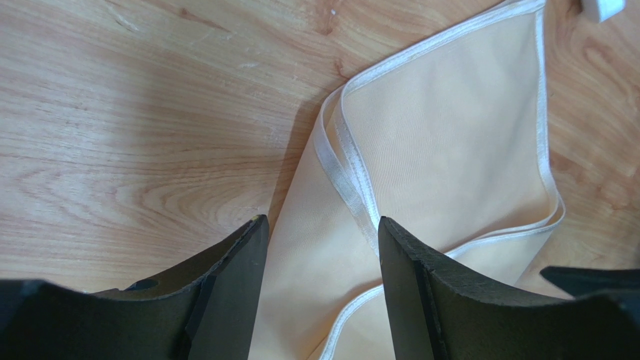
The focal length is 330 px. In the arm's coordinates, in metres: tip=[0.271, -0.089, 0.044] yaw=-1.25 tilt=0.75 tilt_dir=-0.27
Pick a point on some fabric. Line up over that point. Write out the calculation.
Fabric: pixel (425, 155)
Spot straight below the gripper: (292, 200)
Error right in the picture ≈ 0.096 m
Error up in the picture ≈ 0.017 m
Picture right, in the arm's axes = (cos(yaw), sin(yaw)) = (cos(-1.25), sin(-1.25)) = (0.315, -0.949)
Picture up, in the arm's axes = (-sin(yaw), cos(yaw)) = (0.949, 0.315)
Move = error right × picture right + error up × picture up = 0.096 × (0.315, -0.949) + 0.017 × (0.949, 0.315) = (0.046, -0.086) m
New position = tip + move = (0.271, -0.089) + (0.046, -0.086) = (0.317, -0.175) m
Distance to move = √(0.046² + (-0.086)²) = 0.098 m
Lined up to begin with (within 0.02 m)? 0.098 ≥ 0.02, so no
